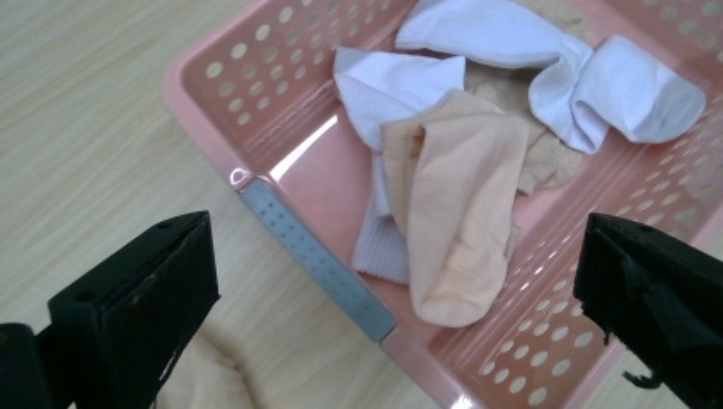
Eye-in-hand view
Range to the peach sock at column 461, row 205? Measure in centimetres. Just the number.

18.6

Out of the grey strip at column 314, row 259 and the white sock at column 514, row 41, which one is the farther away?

white sock

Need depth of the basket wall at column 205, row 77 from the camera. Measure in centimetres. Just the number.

17.4

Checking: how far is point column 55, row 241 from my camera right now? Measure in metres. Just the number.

0.223

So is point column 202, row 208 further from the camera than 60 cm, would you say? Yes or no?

No

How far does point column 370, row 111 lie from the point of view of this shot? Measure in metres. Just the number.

0.209

